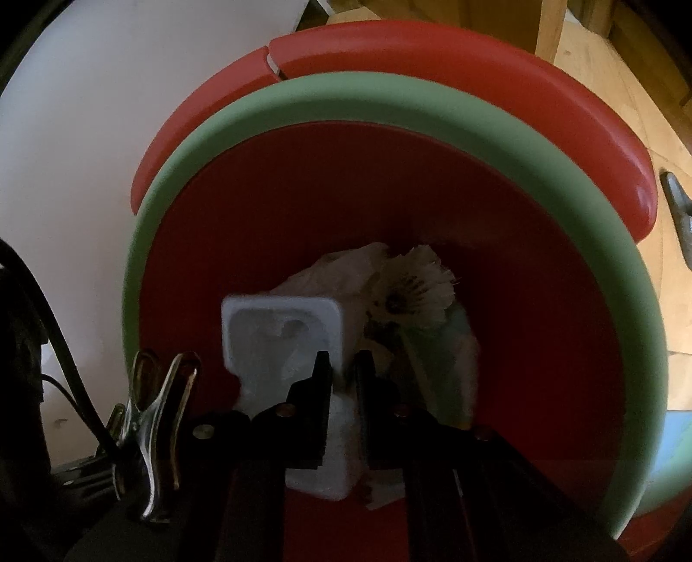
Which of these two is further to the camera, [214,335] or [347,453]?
[214,335]

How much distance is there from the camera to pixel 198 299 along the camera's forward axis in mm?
154

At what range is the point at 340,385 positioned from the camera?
11.4cm

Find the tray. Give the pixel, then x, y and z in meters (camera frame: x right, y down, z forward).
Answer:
[277, 328], at (-0.037, 0.020, 0.138)

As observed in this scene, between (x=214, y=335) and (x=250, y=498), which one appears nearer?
(x=250, y=498)

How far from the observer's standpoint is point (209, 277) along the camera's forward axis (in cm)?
15.3

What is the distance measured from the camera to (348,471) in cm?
11.1

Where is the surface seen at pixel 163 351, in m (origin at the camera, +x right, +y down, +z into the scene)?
(-0.125, 0.042, 0.147)

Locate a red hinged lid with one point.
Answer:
(475, 69)

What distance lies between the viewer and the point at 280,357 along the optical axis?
141mm

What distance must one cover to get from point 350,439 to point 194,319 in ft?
0.40

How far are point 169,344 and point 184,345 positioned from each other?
0.035ft

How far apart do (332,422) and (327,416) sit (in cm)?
3.5

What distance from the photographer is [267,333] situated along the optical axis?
0.455 ft

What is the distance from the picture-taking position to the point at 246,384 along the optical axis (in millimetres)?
140

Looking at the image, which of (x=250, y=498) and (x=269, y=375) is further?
(x=269, y=375)

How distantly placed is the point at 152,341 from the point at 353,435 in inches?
5.65

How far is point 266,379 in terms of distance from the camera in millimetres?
142

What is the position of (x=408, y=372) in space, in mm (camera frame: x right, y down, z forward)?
(37, 49, 153)
